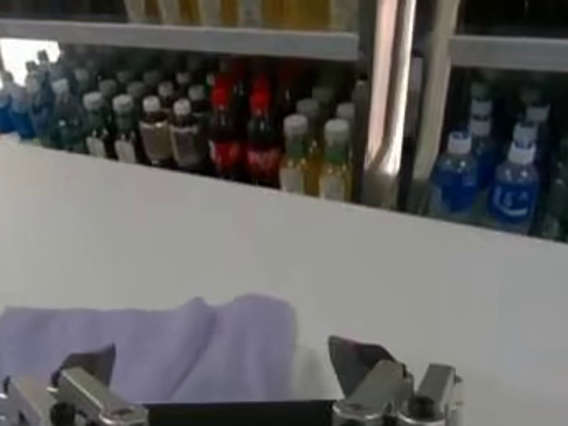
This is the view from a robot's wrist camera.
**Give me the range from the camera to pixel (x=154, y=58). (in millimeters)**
1195 mm

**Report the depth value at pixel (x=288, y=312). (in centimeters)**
25.6 cm

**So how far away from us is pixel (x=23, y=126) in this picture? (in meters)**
1.170 m

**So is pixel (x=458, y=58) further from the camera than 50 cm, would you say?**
yes

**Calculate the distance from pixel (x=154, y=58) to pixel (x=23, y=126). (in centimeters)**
33.0 cm

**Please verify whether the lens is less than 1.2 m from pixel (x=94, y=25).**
yes

